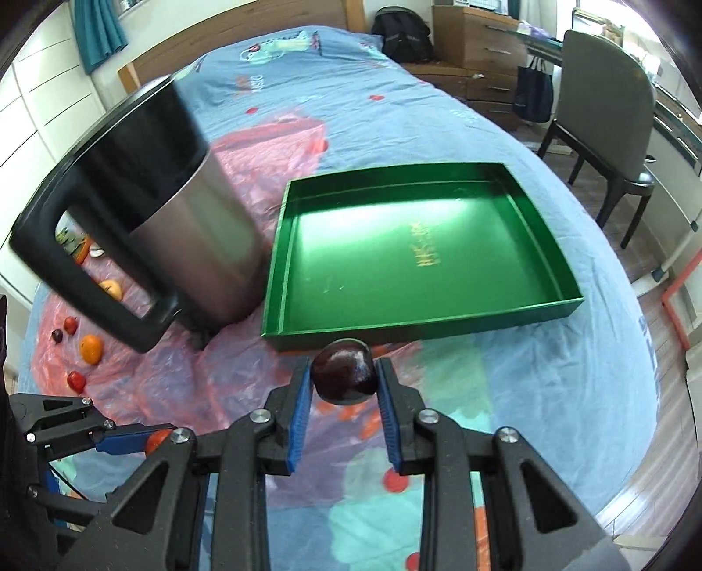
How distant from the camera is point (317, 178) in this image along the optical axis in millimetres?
325

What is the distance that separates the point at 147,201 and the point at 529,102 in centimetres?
170.5

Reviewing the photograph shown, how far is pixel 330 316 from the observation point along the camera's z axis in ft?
0.830

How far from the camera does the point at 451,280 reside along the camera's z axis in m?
0.250

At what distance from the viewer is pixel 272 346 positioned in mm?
233

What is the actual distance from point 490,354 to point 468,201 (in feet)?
0.650

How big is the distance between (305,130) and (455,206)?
1.163ft

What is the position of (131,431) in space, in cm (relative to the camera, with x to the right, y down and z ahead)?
(-12.6, 8.1, 10.7)

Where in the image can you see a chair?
(610,114)

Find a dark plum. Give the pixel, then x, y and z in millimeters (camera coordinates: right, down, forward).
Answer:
[345, 371], at (0, 30, 103)

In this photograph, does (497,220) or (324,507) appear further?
(497,220)

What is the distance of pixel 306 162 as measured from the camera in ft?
1.269

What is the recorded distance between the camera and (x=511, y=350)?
202mm

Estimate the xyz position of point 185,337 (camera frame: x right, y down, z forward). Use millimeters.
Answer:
(-176, 48, 261)

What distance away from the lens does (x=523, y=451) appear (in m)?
0.054

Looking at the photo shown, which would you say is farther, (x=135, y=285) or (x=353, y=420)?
(x=135, y=285)

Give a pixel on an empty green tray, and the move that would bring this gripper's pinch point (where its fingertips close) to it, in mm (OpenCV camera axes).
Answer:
[439,327], offset (73, -10, 72)

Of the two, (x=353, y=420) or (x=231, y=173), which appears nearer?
(x=353, y=420)

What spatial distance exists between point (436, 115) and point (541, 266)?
0.418m

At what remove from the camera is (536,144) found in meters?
1.218
